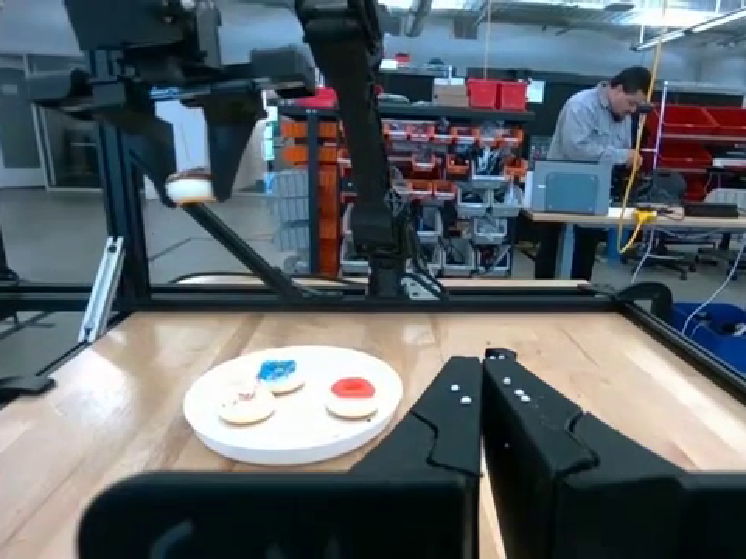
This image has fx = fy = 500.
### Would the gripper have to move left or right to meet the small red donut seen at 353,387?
left

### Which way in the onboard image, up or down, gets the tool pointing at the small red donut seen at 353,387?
down

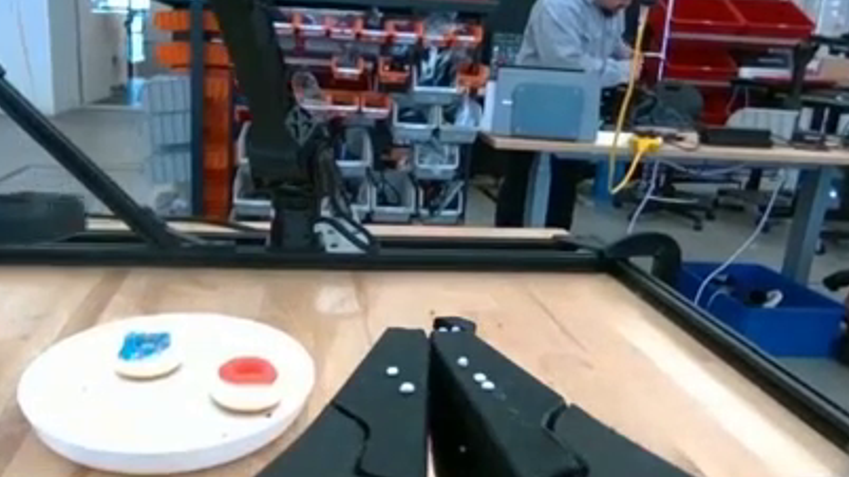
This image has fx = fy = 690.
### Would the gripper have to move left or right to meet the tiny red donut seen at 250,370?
left

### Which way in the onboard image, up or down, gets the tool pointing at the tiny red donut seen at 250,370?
down

